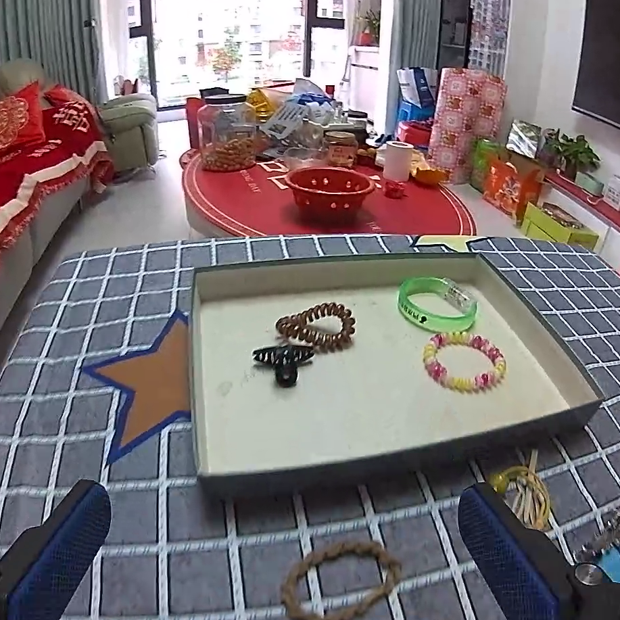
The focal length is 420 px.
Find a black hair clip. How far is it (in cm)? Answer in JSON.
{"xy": [283, 357], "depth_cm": 29.8}
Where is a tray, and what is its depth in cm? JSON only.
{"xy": [362, 412], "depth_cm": 27.5}
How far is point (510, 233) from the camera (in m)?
1.816
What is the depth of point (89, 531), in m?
0.087
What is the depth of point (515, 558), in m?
0.069
